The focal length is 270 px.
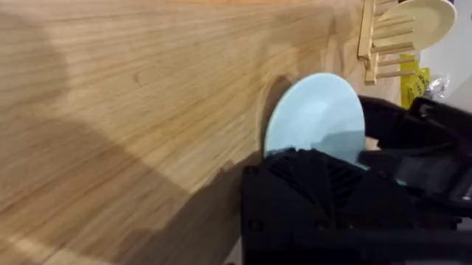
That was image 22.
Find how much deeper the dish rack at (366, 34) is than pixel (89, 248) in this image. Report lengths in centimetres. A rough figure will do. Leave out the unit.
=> 33
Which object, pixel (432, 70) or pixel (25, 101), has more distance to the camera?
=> pixel (432, 70)
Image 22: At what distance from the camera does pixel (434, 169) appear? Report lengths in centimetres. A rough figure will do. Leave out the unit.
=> 21
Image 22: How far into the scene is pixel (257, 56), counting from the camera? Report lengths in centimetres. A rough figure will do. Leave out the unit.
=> 19
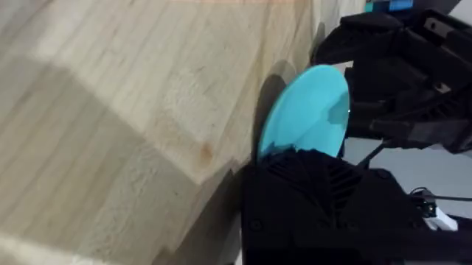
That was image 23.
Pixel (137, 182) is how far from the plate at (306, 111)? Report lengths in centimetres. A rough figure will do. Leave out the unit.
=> 14
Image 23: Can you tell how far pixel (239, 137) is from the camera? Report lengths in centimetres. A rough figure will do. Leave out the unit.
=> 16
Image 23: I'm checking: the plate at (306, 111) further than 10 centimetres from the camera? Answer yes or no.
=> yes
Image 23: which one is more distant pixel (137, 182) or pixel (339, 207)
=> pixel (339, 207)
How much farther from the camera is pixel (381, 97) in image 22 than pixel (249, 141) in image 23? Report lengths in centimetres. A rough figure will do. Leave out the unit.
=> 44
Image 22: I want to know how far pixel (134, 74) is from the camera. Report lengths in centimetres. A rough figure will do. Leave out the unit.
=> 11
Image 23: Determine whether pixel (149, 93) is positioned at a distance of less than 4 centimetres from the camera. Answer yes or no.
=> no
